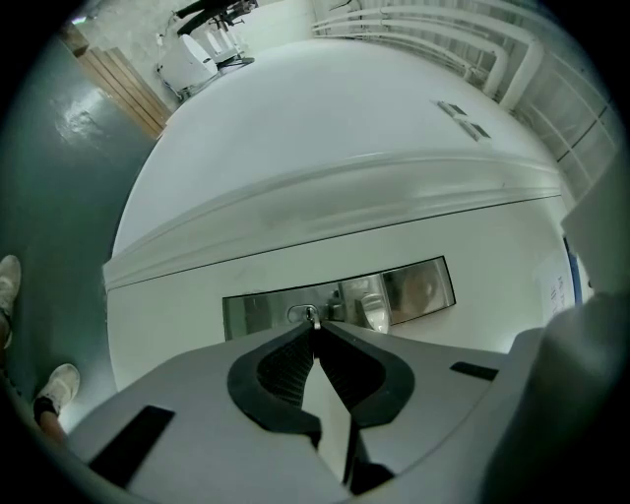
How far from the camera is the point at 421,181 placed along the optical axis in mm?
190

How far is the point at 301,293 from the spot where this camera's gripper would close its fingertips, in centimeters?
8.1

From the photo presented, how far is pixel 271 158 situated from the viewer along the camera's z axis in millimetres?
252

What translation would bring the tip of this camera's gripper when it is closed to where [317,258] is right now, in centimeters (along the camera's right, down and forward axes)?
(-0.3, -4.3, 9.3)

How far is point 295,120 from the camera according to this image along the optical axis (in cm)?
24.3

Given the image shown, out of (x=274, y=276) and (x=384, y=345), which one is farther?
(x=274, y=276)

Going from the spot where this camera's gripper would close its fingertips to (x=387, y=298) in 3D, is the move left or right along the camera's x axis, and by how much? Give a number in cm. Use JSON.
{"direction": "right", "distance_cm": 8.2}

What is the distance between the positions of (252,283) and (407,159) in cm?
30.6

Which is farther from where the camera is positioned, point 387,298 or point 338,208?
point 338,208

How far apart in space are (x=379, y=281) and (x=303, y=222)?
12.9cm

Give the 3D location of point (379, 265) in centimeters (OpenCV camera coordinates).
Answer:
(8.6, 2.0, 18.7)

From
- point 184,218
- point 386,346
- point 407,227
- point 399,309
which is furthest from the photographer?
point 184,218

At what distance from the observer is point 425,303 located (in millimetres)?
161

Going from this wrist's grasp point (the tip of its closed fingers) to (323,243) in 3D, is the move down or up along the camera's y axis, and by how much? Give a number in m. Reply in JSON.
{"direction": "up", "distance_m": 0.063}

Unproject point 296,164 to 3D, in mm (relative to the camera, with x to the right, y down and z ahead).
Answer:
(-31, -153, 244)

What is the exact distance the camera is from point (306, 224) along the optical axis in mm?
211

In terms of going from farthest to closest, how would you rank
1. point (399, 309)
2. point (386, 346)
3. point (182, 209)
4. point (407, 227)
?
point (182, 209) > point (407, 227) > point (399, 309) > point (386, 346)

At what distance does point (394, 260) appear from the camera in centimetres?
18.5

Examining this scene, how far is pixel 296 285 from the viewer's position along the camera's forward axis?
19.5 centimetres

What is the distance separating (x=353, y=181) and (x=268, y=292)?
0.201 m

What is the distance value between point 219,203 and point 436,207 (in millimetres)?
357

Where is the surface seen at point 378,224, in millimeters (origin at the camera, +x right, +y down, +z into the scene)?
(92, -37, 202)

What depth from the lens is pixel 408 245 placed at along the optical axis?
187mm

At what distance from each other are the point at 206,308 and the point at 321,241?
22.2cm

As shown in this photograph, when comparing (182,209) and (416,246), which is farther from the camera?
(182,209)

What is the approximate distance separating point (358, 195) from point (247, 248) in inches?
7.27

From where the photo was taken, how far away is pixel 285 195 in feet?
0.697
